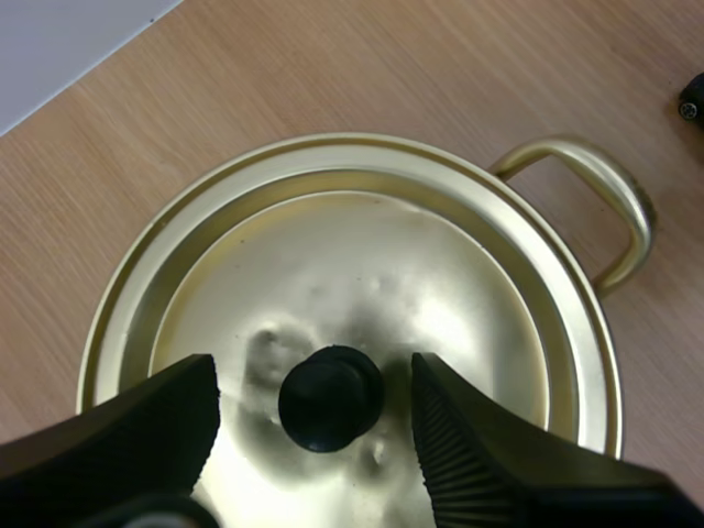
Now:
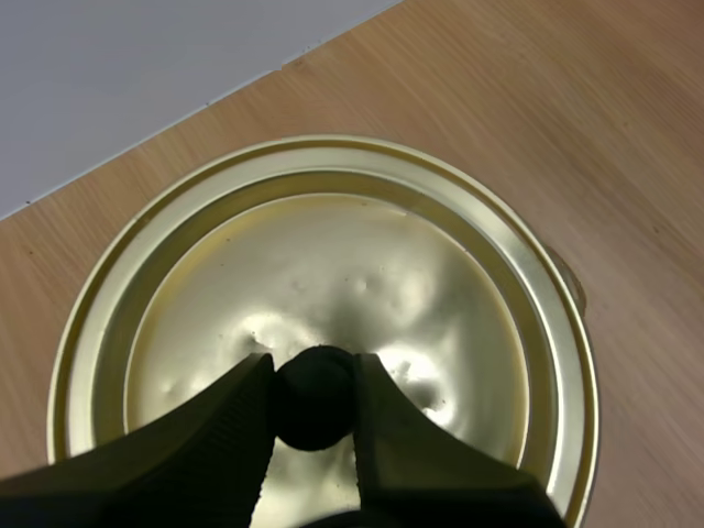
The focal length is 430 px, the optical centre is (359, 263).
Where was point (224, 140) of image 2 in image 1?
[178, 67]
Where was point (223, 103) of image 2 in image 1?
[172, 22]
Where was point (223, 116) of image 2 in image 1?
[174, 37]
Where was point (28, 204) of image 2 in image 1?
out of view
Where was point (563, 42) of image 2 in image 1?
out of view
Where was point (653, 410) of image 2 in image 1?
out of view
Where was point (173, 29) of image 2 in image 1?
out of view
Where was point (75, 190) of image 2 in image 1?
[10, 146]
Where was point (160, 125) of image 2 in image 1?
[99, 57]
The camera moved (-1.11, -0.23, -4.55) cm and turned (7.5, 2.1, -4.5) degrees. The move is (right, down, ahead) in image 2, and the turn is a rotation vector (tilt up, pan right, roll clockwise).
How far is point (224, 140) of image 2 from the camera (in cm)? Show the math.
Match in image 1: (178, 67)
Lens distortion: small
With the camera's turn undone = (178, 67) rotated by (-7.5, -2.1, 4.5) degrees = (182, 116)
Disparity in x = 182 - 224 = -42 px
Pixels from centre = 182 - 359 = -177 px
Depth = (focal length · move right - pixels from centre · move ahead) / disparity = (430 · (-1.11) - (-177) · (-4.55)) / (-42) = (-477.3 - 805.35) / (-42) = -1282.65 / (-42) = 30.5 cm
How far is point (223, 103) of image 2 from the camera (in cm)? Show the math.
Match in image 1: (172, 22)
Lens distortion: small
With the camera's turn undone = (172, 22) rotated by (-7.5, -2.1, 4.5) degrees = (182, 75)
Disparity in x = 182 - 223 = -41 px
Pixels from centre = 182 - 359 = -177 px
Depth = (focal length · move right - pixels from centre · move ahead) / disparity = (430 · (-1.11) - (-177) · (-4.55)) / (-41) = (-477.3 - 805.35) / (-41) = -1282.65 / (-41) = 31.3 cm
